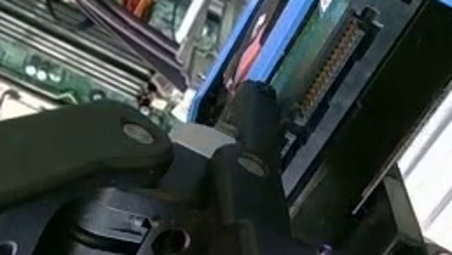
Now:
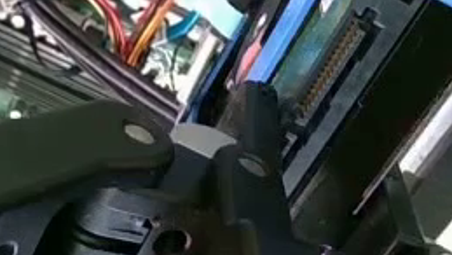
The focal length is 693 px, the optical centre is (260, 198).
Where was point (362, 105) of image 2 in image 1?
moved
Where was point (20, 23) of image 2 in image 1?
out of view
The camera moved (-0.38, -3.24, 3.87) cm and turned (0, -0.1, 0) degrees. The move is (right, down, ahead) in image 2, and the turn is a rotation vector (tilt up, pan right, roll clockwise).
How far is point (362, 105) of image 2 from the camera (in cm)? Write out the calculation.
Same point in image 1: it moved, so can't triangulate
Depth ≈ 13.6 cm
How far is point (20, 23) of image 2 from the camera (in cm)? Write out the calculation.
Same point in image 1: out of view, so can't triangulate
Depth ≈ 35.8 cm
